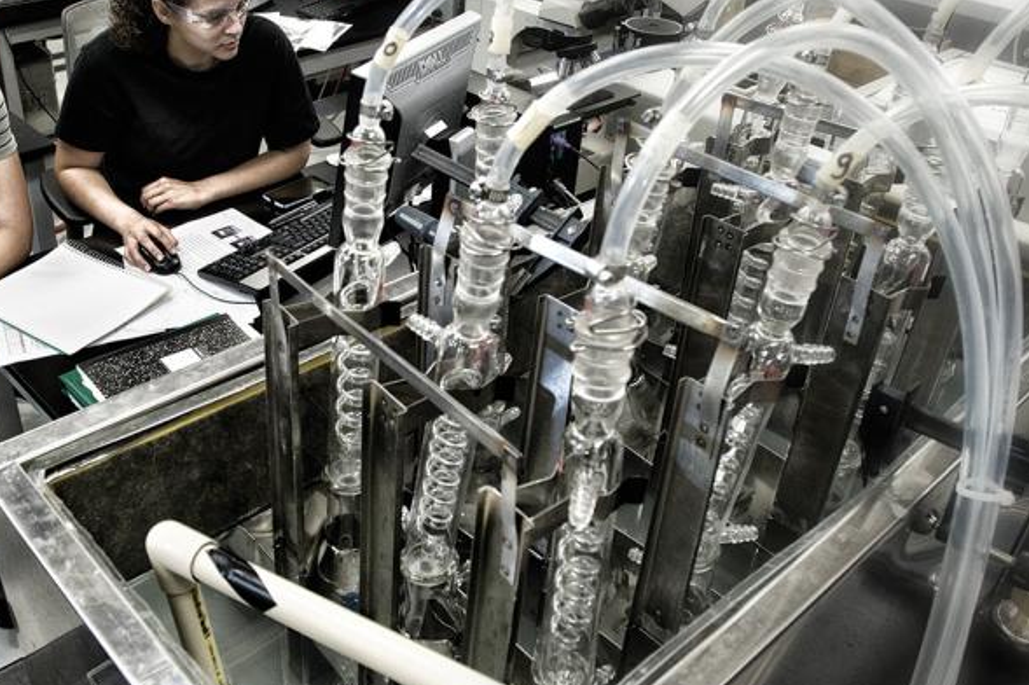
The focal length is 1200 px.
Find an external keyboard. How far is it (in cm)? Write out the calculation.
Pixel: (283, 245)
Opposite edges: (219, 282), (332, 217)
Size in the image = sqrt((332 - 219)^2 + (282 - 217)^2) = 130 px
Physical size ≈ 21.5 cm
Depth = focal length * physical size / size in the image = 1200 * 21.5 / 130 = 198.5 cm
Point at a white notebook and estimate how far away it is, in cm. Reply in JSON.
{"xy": [70, 296], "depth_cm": 178.6}
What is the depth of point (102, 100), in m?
2.216
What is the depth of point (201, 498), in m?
1.341
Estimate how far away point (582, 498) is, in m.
1.008
